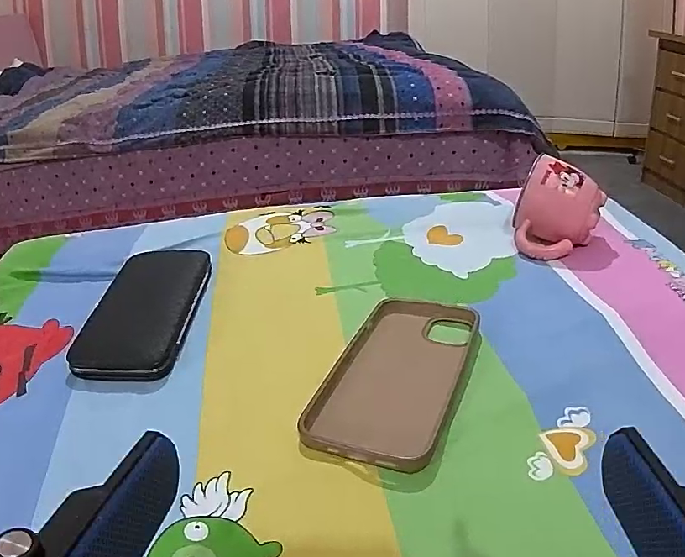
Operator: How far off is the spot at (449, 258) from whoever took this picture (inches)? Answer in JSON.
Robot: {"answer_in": 17.5}
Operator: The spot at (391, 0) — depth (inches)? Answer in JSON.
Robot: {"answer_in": 106.4}
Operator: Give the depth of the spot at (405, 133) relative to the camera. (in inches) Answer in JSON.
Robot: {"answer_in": 44.6}
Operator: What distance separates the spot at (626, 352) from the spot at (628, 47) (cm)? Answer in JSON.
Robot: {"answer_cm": 275.3}
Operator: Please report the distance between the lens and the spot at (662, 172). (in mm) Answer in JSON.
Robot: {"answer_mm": 1980}
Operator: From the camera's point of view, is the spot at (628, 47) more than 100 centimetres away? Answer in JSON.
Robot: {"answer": true}
